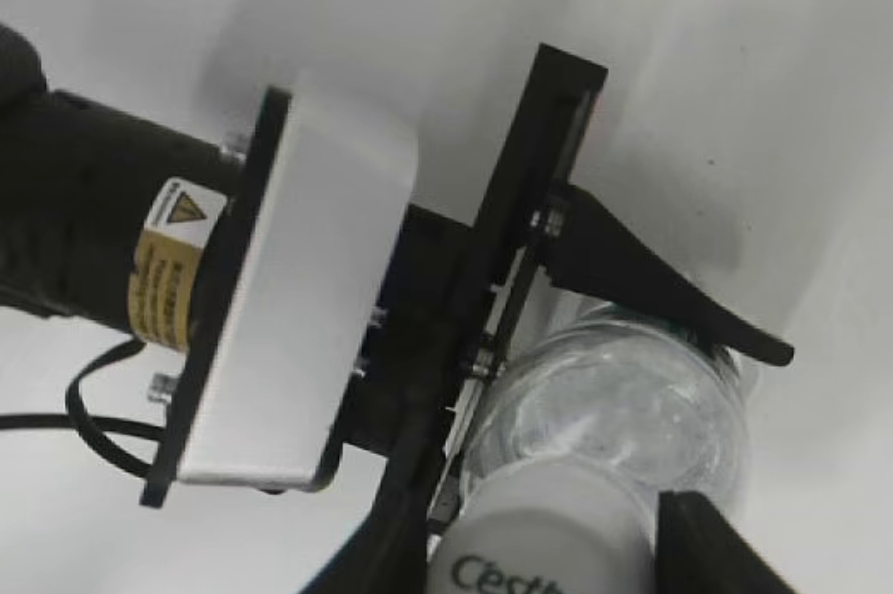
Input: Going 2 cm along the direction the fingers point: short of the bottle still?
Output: yes
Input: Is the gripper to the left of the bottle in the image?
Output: yes
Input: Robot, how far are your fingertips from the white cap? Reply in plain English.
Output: Looks like 2.4 cm.
